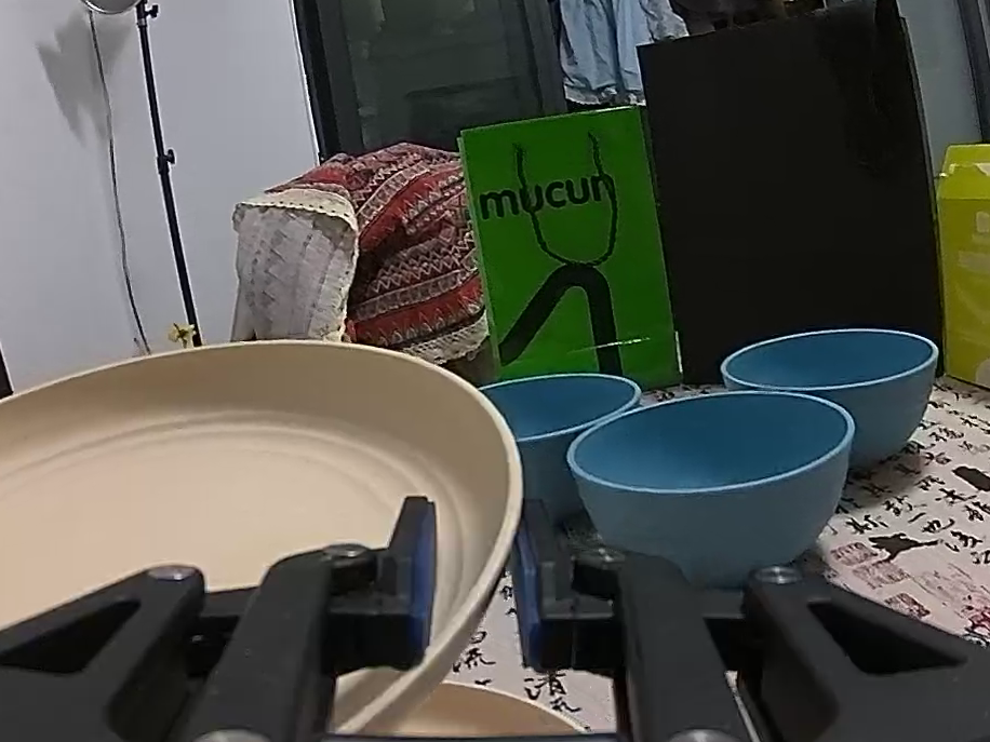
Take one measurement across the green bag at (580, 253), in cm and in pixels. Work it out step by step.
Real size ≈ 17.5 cm
Edge pixels: (482, 267), (661, 242)
Size in the image = √((661 - 482)² + (267 - 242)²) = 181 px
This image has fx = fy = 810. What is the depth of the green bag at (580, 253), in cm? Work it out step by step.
Depth = focal length × real size / size in the image = 810 × 17.5 / 181 = 78.3 cm
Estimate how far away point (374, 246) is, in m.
1.307
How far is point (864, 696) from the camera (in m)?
0.059
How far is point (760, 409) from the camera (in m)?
0.461
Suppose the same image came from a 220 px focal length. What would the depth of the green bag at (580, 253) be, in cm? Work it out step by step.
Depth = focal length × real size / size in the image = 220 × 17.5 / 181 = 21.3 cm
